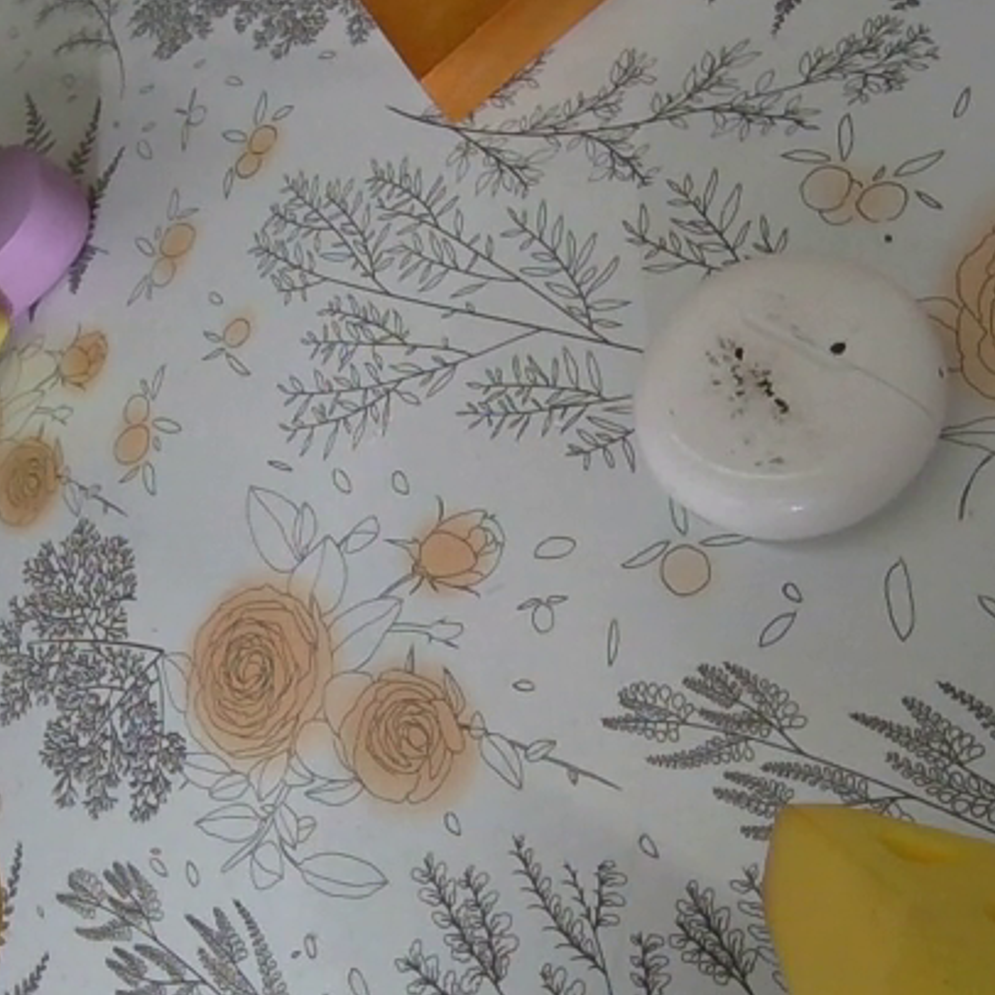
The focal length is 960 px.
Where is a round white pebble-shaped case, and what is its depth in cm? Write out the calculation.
Position in the image: (790, 398)
Endpoints: (791, 256), (791, 540)
Span in the image = 540 − 256 = 284 px
Physical span ≈ 4.8 cm
Distance = focal length × physical span / span in the image = 960 × 4.8 / 284 = 16.2 cm
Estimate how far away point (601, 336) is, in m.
0.20
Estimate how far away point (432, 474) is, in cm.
20.9
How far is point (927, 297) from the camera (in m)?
0.17
